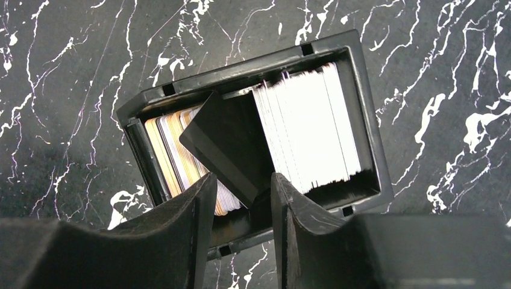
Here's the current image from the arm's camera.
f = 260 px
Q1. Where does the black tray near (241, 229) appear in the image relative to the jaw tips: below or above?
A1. below

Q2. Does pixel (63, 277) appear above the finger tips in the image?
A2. no

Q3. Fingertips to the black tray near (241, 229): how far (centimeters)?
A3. 5.8 cm

